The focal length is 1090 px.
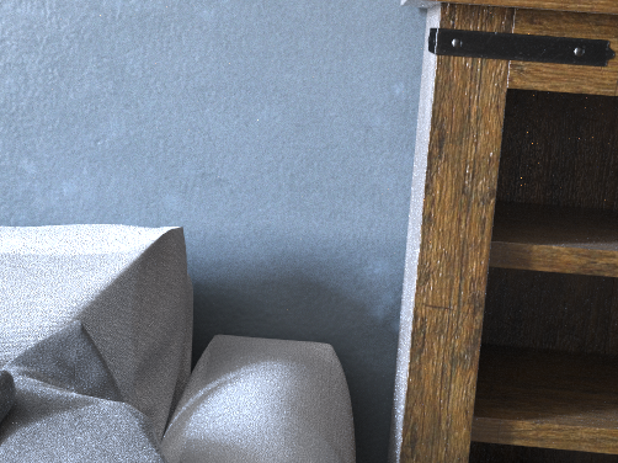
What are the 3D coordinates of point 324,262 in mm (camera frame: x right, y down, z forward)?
(25, 51, 1784)

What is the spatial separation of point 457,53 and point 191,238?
66 cm

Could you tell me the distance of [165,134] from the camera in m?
1.76

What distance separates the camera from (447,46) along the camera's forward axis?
4.23 ft

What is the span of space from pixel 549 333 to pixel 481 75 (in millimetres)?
588

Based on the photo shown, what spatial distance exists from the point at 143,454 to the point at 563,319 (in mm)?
861

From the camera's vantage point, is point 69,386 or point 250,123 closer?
point 69,386

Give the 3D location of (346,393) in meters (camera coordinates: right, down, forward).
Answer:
(0.06, 0.25, 1.68)

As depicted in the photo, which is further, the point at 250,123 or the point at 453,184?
the point at 250,123

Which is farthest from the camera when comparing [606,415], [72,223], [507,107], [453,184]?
[72,223]

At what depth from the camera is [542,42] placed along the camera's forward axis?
1.28m

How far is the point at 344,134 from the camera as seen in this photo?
1743 mm

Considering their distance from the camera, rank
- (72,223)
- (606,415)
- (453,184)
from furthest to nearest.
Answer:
(72,223) > (606,415) > (453,184)

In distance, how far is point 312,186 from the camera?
5.78 ft

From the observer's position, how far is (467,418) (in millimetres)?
1374

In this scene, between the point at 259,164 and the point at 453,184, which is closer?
the point at 453,184

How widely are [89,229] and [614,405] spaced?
777mm

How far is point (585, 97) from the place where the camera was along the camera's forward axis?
1665 millimetres

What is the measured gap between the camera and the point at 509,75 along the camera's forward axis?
1.29 m

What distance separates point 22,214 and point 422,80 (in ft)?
2.28

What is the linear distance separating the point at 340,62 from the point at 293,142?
15 centimetres

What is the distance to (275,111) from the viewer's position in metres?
1.74

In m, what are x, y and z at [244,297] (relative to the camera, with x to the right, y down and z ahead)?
(-0.11, 0.11, 1.80)
